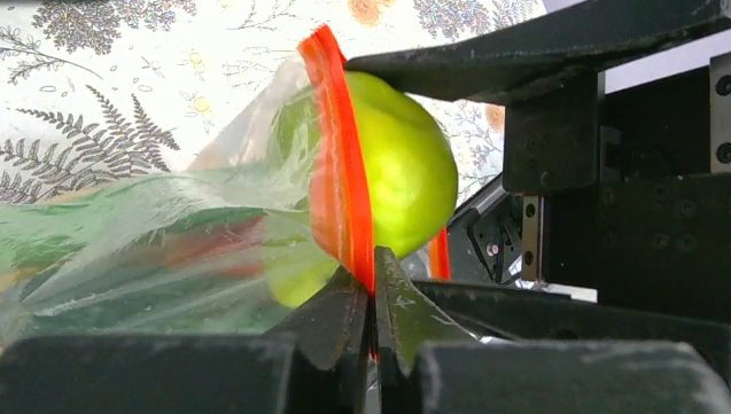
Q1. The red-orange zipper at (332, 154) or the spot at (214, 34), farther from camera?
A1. the spot at (214, 34)

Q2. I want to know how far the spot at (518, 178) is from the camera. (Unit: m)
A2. 0.203 m

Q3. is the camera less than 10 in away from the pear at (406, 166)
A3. yes

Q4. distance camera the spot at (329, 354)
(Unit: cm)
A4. 7.0 cm

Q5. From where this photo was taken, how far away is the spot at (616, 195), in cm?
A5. 16.0 cm

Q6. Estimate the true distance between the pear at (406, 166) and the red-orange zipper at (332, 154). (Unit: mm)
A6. 26 mm

